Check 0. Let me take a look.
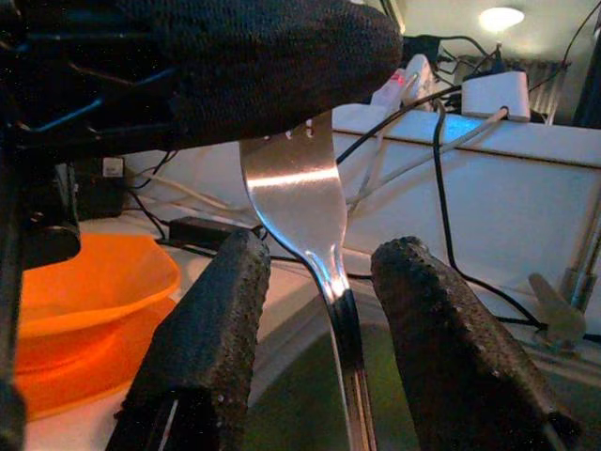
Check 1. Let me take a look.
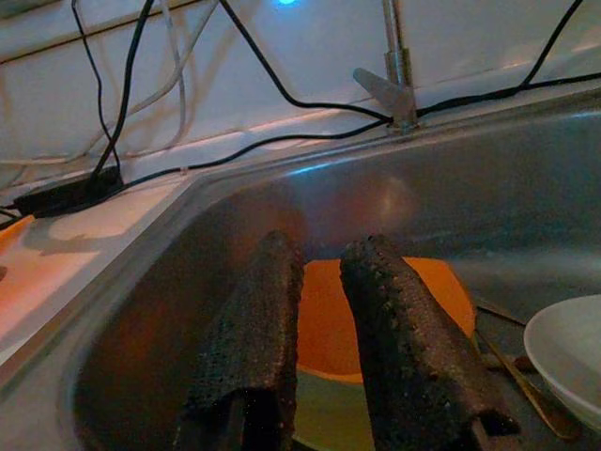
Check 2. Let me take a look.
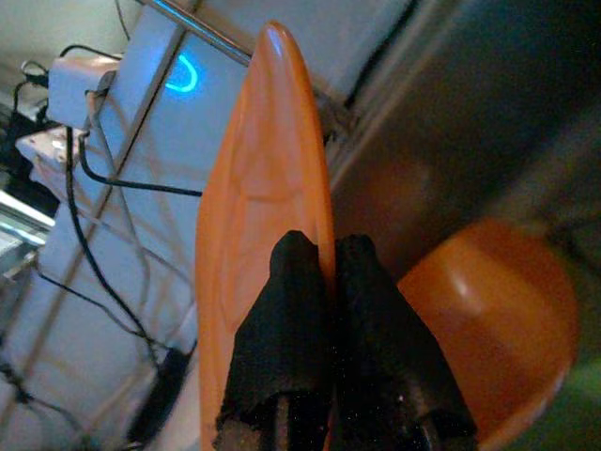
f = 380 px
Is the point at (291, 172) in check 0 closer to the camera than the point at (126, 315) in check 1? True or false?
True.
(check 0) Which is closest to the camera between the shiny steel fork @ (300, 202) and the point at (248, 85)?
The point at (248, 85).
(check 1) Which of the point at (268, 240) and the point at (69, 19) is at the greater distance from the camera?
The point at (69, 19).
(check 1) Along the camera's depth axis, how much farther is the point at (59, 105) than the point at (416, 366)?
About 45.4 cm.
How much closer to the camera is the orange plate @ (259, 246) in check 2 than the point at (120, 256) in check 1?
16.3 cm.
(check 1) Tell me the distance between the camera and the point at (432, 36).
About 45.5 cm.
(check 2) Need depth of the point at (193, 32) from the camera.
About 36.0 cm.
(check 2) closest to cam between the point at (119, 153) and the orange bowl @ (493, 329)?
The orange bowl @ (493, 329).
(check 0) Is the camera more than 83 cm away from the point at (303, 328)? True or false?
False.
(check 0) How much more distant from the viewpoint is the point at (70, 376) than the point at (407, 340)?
About 16.6 cm.
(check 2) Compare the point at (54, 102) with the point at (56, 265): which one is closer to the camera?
The point at (54, 102).
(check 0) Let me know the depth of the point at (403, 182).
About 50.0 cm.
